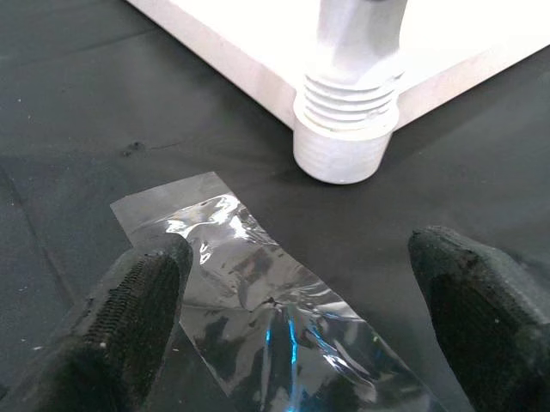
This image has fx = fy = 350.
| nearer to lens (the surface at (247, 276) / the surface at (51, 207)) | The surface at (247, 276). |
| the surface at (64, 196) camera range | 17.9 cm. |
| farther one between the surface at (491, 118) and the surface at (412, 195) | The surface at (491, 118). |
| distance from camera to the surface at (218, 78) | 25.6 cm. |
| the surface at (288, 190) depth (from camera) | 18.6 cm. |
| estimated 3D distance, the surface at (51, 207) to the surface at (288, 190) | 12.0 cm. |
